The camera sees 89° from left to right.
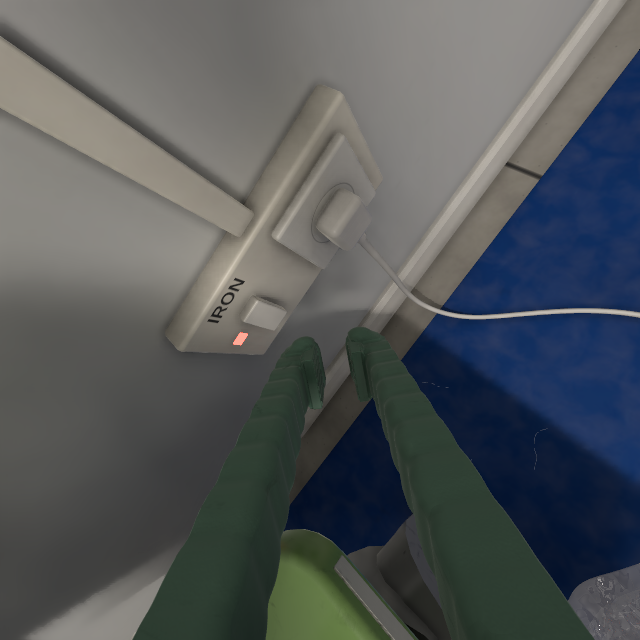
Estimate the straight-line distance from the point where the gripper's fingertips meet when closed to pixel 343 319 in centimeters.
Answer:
28.1

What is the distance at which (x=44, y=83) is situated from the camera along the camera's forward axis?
11.5 centimetres

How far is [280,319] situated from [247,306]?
3.7 centimetres

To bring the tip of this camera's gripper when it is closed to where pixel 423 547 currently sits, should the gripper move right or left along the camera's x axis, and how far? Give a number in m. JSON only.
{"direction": "right", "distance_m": 0.018}

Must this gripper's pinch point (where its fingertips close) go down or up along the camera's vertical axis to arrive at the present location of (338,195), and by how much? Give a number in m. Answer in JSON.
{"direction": "up", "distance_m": 0.121}

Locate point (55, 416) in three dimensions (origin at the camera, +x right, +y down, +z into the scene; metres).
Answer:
(-0.181, 0.066, 0.224)

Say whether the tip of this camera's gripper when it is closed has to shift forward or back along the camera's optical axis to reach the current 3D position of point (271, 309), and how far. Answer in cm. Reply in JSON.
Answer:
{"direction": "forward", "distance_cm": 4.1}

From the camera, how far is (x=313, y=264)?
302 millimetres

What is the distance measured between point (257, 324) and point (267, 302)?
0.02 metres

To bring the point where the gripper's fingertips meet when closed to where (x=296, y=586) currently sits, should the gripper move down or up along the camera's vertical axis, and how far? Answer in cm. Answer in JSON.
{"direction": "down", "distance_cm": 8.3}

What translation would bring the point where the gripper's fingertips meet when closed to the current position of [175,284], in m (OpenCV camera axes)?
(-0.114, -0.055, 0.000)

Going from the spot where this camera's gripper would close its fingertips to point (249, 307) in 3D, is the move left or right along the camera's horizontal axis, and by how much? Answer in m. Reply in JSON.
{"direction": "left", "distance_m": 0.067}

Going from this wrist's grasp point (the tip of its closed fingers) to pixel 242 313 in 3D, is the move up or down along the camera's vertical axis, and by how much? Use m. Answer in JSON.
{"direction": "up", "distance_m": 0.035}

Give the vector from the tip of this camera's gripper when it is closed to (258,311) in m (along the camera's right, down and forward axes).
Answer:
(-0.061, -0.036, 0.033)

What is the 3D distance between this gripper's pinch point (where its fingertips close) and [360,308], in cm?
31.3

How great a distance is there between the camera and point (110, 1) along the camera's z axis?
0.13 meters

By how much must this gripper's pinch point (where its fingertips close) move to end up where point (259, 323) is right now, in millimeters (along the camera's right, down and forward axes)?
(-62, -27, 42)

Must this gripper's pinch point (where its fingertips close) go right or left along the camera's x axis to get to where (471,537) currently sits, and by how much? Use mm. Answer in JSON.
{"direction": "right", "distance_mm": 21}

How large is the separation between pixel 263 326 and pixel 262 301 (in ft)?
0.09

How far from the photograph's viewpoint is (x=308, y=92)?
21.8cm
